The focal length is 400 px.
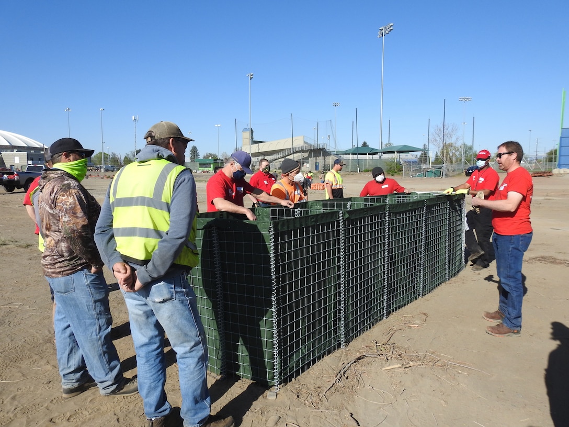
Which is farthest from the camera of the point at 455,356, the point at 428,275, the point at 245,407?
the point at 428,275

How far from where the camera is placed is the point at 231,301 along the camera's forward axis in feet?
10.7

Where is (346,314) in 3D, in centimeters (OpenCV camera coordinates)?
(61, 99, 392)

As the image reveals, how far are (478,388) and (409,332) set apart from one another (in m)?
1.07

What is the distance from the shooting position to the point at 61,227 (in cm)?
289

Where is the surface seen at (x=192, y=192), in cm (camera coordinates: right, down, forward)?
(-54, -12, 235)

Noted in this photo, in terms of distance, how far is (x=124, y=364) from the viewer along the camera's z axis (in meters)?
3.69

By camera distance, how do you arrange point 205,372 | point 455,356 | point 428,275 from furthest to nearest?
point 428,275 → point 455,356 → point 205,372

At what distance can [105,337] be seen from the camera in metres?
3.08

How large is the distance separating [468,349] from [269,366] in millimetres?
2060

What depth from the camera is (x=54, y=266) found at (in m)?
2.96

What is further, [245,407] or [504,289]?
[504,289]

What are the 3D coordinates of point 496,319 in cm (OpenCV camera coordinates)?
(242, 122, 457)

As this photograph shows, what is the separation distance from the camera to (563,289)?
18.4 ft

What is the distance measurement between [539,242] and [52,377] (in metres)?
9.53

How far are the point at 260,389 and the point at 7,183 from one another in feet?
83.6

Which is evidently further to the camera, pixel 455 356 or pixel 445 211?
pixel 445 211

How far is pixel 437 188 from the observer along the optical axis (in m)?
25.8

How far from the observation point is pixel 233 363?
132 inches

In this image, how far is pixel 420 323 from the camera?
4516mm

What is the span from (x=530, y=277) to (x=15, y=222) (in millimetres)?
14069

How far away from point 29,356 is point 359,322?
10.6 feet
